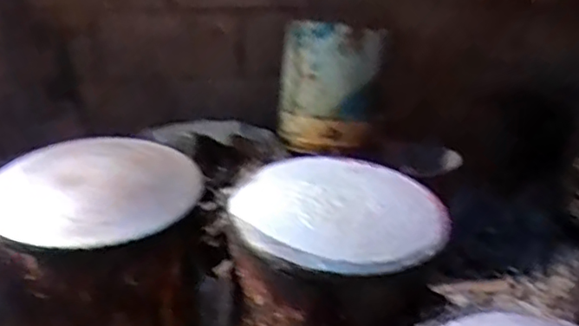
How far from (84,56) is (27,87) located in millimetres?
170

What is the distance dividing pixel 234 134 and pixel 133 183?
0.53 meters

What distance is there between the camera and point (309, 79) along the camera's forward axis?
1420 millimetres

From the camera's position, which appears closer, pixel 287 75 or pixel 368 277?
pixel 368 277

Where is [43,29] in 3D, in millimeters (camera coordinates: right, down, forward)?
(-613, -334, 1472)

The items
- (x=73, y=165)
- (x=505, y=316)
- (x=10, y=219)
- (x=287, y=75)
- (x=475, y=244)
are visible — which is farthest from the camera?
(x=475, y=244)

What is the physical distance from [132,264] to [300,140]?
0.62 m

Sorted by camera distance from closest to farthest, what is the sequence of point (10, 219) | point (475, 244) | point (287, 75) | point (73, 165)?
point (10, 219) < point (73, 165) < point (287, 75) < point (475, 244)

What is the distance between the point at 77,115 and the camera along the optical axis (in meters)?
1.60

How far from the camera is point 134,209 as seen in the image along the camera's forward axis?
1.00m

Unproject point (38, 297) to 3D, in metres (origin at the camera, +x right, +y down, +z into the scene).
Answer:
(-0.429, 0.230, 1.007)

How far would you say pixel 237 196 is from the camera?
102.2cm

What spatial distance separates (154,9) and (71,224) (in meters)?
0.74

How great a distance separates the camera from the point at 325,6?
1.41 m

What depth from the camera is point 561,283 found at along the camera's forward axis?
5.015 feet

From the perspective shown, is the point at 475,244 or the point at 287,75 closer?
the point at 287,75

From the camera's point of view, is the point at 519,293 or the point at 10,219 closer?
the point at 10,219

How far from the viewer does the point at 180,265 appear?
1.10 meters

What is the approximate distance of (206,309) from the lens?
1.41 m

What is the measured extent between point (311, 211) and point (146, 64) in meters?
0.81

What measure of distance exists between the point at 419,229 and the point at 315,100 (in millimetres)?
515

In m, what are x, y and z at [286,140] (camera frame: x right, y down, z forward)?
(-0.008, -0.057, 1.534)

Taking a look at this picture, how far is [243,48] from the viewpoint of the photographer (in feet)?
5.25
